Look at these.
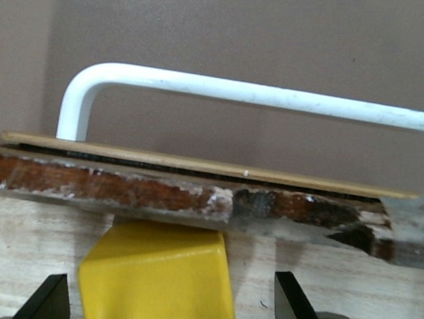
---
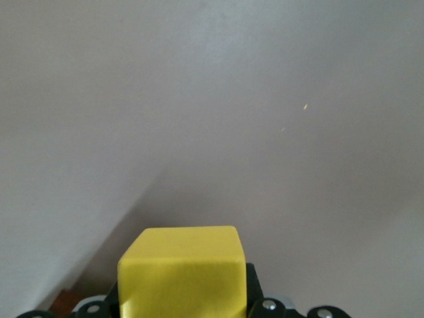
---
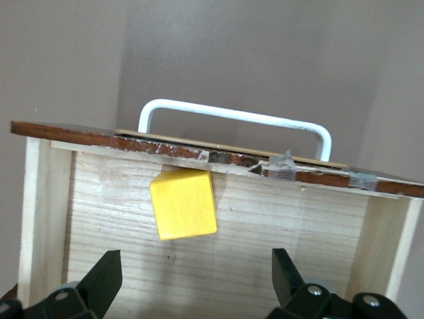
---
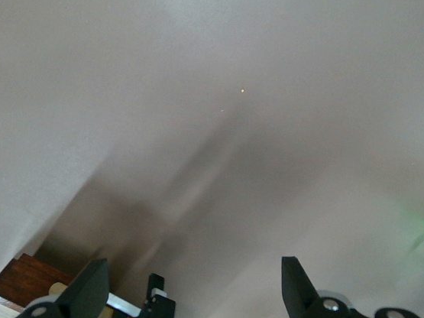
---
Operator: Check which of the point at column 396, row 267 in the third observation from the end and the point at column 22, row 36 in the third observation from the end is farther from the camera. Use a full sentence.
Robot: Comparing the point at column 396, row 267 in the third observation from the end with the point at column 22, row 36 in the third observation from the end, the object at greater depth is the point at column 396, row 267 in the third observation from the end.
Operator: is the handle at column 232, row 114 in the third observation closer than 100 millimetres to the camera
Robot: nope
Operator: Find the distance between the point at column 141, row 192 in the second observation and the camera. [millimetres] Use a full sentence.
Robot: From the lens, the point at column 141, row 192 in the second observation is about 450 millimetres away.
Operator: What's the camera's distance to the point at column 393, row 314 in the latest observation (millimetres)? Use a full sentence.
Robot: The point at column 393, row 314 in the latest observation has a depth from the camera of 95 millimetres.
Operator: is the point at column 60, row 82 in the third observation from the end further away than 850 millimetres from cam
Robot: nope
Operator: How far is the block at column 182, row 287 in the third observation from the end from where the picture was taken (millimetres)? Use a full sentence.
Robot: The image puts the block at column 182, row 287 in the third observation from the end at a depth of 109 millimetres.
